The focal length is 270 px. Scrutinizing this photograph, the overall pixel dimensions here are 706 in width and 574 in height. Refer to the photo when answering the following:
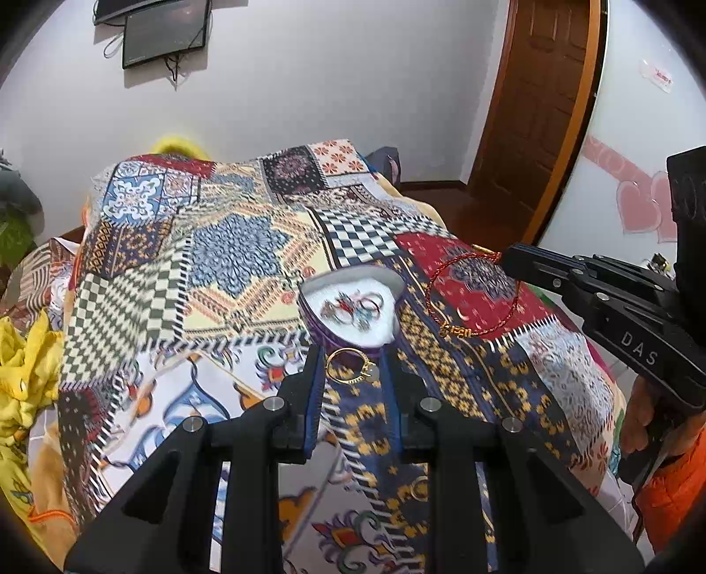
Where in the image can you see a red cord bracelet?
(467, 295)

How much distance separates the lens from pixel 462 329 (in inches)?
9.99

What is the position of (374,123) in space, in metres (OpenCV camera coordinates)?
(0.125, -0.955, 1.407)

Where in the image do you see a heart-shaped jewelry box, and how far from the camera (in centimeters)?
[353,309], 24.2 centimeters

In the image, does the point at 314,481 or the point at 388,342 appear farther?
the point at 388,342

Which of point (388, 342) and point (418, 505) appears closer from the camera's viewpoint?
point (418, 505)

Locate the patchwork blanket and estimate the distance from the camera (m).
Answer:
[220,265], 0.275 m

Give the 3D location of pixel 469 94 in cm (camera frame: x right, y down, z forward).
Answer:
(84.2, -138.5, 148.1)

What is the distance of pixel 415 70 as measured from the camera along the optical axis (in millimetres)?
1225

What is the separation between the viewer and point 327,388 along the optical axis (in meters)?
0.204

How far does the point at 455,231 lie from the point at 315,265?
153.3cm

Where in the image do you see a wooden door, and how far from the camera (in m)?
(538,111), 1.192 m

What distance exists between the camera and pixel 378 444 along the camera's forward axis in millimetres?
172

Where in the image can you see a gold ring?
(351,366)

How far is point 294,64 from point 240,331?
1.346 metres

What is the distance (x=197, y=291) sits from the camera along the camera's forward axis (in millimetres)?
248

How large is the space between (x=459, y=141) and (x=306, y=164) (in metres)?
1.660

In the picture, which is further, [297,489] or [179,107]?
[179,107]

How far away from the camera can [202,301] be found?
242 millimetres

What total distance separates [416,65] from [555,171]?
1.038 meters

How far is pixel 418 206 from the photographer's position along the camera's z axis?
22.70 inches

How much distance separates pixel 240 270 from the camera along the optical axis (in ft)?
0.911
